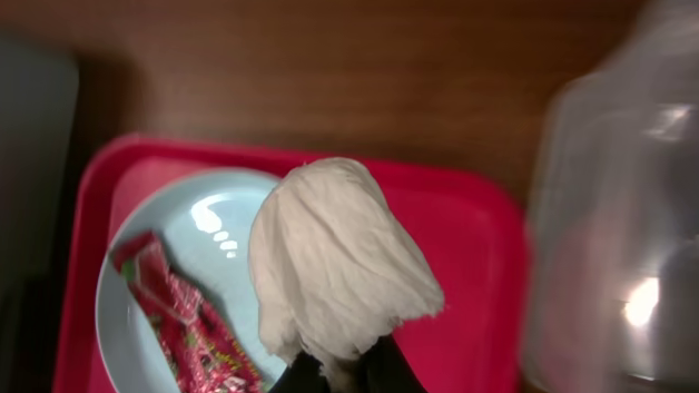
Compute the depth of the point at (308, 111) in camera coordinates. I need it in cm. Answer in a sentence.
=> The depth of the point at (308, 111) is 24.2 cm.
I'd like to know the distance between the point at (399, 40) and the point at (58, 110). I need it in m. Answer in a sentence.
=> The point at (399, 40) and the point at (58, 110) are 0.249 m apart.
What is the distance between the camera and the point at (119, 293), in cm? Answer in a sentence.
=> The point at (119, 293) appears at a camera distance of 24.3 cm.
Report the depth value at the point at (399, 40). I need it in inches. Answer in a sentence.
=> The camera sees the point at (399, 40) at a depth of 9.2 in.
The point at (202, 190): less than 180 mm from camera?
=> No
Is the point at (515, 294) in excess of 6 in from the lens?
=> Yes
